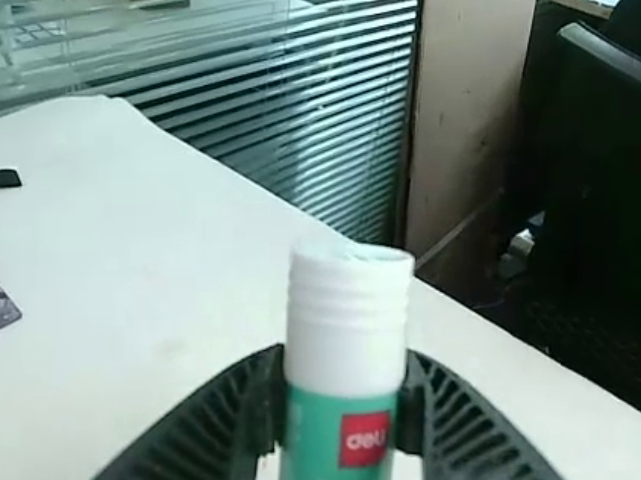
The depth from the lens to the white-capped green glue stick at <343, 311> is 13 cm.
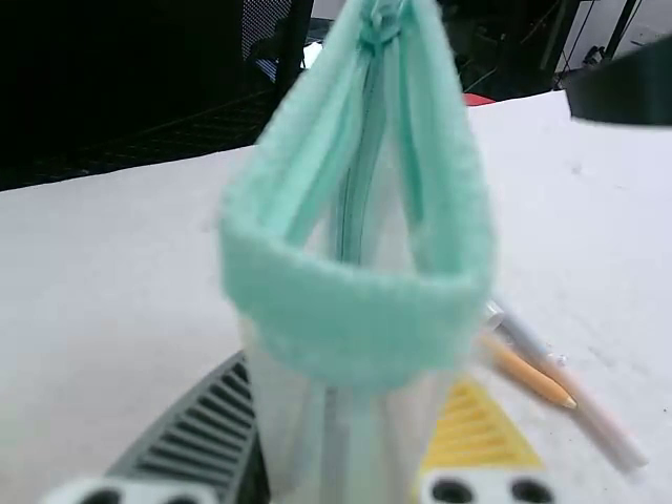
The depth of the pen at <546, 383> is 29 cm.
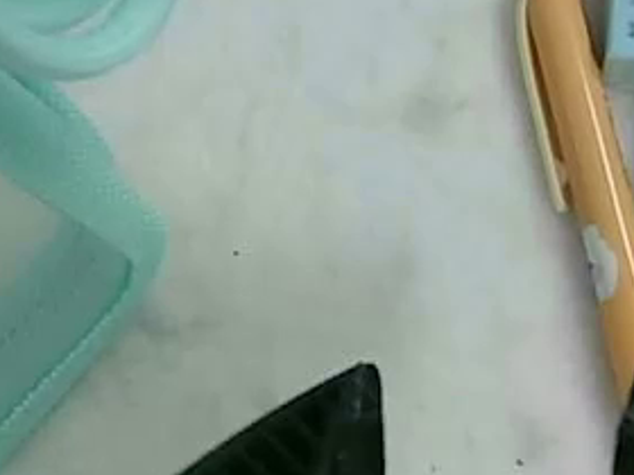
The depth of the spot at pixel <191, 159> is 20 cm.
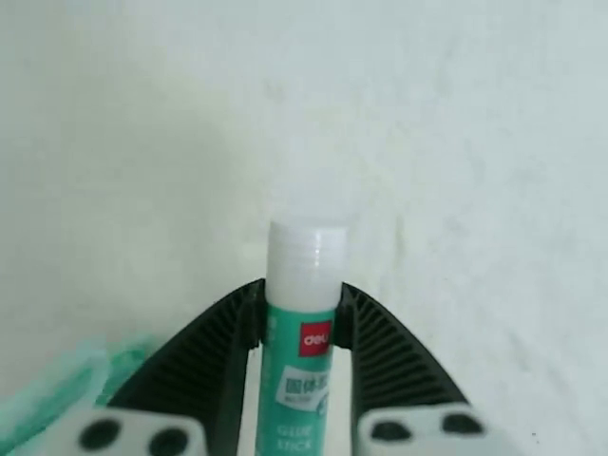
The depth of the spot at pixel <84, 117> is 19 cm.
